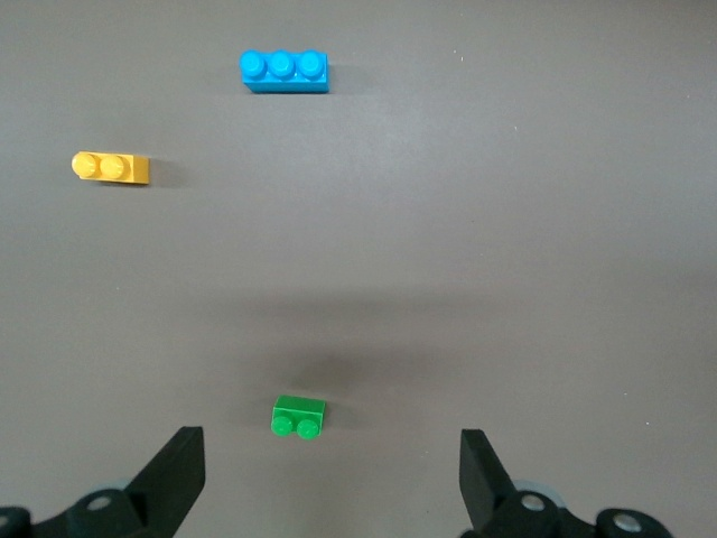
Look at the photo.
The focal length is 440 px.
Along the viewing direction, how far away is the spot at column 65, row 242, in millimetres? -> ~546 millimetres
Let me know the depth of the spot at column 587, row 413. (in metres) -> ~0.582 metres
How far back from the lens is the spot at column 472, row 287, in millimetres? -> ~555 millimetres
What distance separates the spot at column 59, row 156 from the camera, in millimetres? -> ~528 millimetres
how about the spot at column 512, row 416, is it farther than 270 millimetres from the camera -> yep
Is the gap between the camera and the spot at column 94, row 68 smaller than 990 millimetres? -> yep
